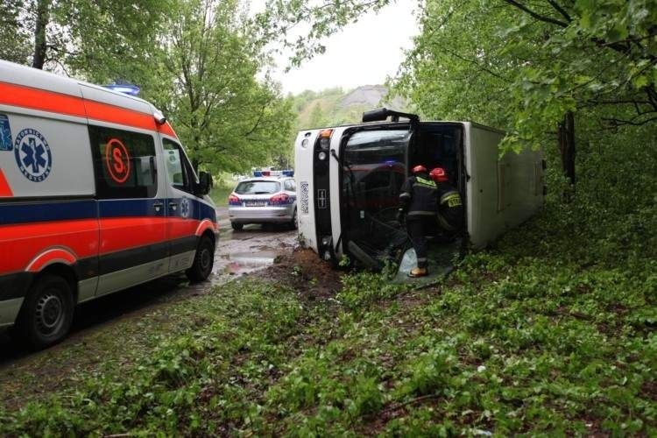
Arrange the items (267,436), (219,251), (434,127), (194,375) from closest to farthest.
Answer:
(267,436)
(194,375)
(434,127)
(219,251)

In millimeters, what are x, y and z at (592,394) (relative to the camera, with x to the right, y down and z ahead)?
(1554, 1033, 2967)

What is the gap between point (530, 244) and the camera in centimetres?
886

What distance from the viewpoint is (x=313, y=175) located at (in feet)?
26.9

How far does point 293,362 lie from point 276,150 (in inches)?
877

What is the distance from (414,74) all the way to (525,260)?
562 cm

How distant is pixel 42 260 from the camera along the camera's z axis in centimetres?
489

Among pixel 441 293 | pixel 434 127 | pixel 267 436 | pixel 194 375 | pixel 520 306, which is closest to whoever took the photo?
pixel 267 436

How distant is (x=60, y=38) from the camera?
41.4 ft

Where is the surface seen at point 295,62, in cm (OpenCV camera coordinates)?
(-60, -284, 916)

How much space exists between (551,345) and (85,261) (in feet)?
15.4

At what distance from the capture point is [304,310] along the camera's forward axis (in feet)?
21.7

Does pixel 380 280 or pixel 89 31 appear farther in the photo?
pixel 89 31

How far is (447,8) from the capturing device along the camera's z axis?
33.0ft

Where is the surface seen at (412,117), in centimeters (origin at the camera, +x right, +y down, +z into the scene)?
(128, -155, 771)

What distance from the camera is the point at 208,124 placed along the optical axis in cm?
2266

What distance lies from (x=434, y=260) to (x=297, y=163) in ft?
9.06

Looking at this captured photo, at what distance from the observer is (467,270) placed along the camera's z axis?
7.25 meters

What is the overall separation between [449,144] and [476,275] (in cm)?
290

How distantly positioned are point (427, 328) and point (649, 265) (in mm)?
3370

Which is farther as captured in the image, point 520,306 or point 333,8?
point 333,8

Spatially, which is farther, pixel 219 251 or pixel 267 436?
pixel 219 251

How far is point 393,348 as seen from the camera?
14.1 ft
